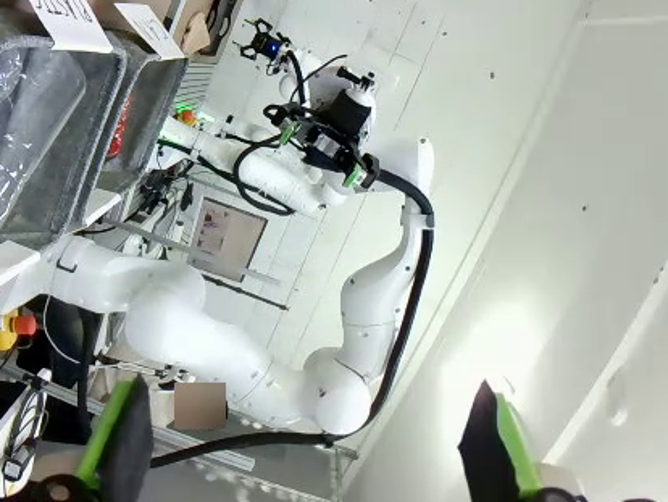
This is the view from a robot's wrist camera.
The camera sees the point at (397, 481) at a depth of 3474mm.
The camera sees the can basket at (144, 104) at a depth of 859mm.
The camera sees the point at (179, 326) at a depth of 876mm.
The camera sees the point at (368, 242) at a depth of 3775mm.
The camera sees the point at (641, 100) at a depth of 2498mm.
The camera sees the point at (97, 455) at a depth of 106mm.
